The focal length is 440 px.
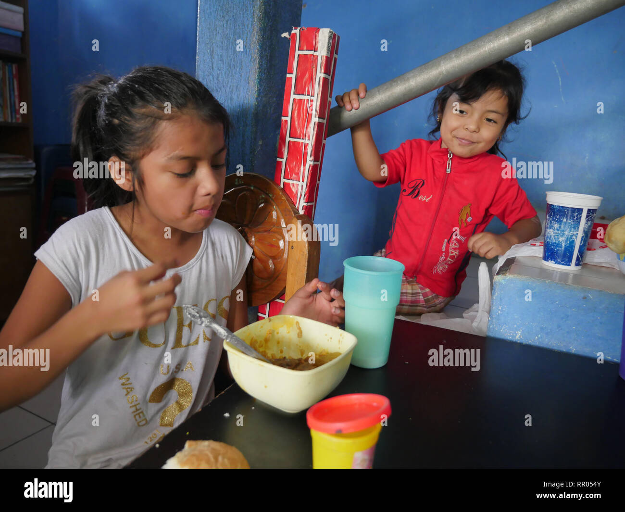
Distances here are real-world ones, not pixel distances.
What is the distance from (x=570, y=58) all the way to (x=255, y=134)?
1.61 metres

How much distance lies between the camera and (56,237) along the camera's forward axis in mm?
908

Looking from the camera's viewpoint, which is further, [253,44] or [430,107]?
[430,107]

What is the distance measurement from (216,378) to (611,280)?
1030mm

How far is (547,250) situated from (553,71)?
1.38m

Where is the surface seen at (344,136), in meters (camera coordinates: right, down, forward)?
(0.19, -0.71, 2.62)

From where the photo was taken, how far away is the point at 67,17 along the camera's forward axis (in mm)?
3113

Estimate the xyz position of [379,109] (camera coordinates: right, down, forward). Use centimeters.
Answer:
(19, -42, 125)

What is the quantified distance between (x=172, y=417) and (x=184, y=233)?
44 cm

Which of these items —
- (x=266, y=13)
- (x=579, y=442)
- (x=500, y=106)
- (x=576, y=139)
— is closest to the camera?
(x=579, y=442)

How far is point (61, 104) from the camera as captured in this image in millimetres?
3246

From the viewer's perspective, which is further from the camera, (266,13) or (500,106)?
(500,106)

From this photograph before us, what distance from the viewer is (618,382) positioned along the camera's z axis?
82cm

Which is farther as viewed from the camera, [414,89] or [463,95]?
[463,95]

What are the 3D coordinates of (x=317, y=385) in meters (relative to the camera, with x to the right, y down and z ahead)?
(0.01, 0.18, 0.61)

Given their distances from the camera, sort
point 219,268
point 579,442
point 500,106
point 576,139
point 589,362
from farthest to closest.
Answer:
point 576,139
point 500,106
point 219,268
point 589,362
point 579,442

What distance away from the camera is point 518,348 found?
0.97 m

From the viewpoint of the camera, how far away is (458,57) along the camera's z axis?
109 centimetres

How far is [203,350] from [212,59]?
0.93m

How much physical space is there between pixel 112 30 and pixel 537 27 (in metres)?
2.94

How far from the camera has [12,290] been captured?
2762 millimetres

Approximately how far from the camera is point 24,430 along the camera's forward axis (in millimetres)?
1744

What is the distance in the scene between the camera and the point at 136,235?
3.38 ft
